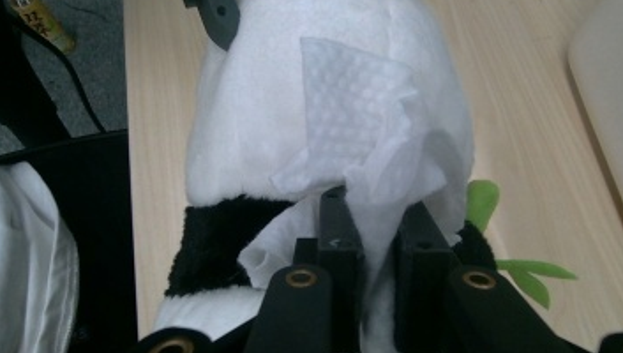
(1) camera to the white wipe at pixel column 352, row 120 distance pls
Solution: It's about 4.4 inches away.
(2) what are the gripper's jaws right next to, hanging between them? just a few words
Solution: a thin white wipe
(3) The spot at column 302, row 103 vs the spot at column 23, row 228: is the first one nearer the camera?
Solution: yep
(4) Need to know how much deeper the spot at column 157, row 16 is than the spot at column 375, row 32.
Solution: by 7.5 inches
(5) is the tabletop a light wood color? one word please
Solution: yes
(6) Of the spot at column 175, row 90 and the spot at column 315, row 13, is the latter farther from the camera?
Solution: nope
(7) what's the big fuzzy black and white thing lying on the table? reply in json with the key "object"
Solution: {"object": "plush toy"}
